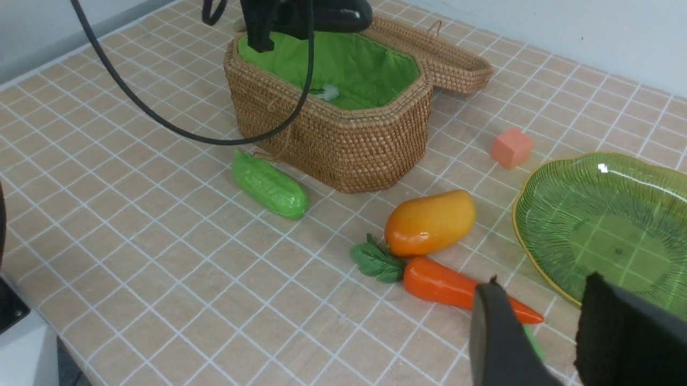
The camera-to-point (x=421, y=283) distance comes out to 52 cm.
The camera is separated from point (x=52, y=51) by 93 cm.
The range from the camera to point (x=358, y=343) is 50 cm.
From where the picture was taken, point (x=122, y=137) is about 74 cm away.
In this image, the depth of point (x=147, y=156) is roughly 71 cm.
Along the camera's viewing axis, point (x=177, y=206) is 64 cm out.
